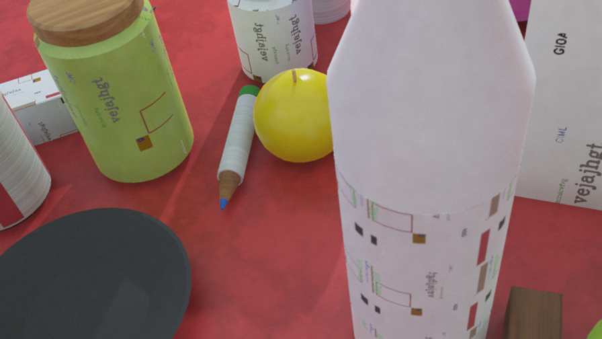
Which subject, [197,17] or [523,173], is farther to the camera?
[197,17]

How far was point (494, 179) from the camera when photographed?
229mm

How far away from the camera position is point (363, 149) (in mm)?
224

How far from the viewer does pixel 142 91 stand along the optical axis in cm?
41.7

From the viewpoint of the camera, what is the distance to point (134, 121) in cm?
42.7

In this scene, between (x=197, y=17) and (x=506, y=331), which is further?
(x=197, y=17)

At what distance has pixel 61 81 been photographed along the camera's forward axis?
0.405 meters

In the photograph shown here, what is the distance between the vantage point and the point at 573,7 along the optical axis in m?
0.315

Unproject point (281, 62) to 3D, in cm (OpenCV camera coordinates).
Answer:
(-1.6, -8.7, 51.1)

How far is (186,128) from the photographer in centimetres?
47.4

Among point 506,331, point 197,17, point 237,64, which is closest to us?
point 506,331

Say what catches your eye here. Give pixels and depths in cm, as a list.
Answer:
- marker (237, 144): 46.4 cm
- jar (115, 83): 40.2 cm

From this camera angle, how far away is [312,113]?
1.394 feet

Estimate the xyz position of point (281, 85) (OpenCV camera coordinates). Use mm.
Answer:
(-14, -58, 435)

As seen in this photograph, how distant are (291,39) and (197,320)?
0.232m

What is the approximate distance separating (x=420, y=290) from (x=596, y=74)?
162 mm

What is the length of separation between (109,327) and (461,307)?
218 mm

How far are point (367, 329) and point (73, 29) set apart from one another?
241 mm
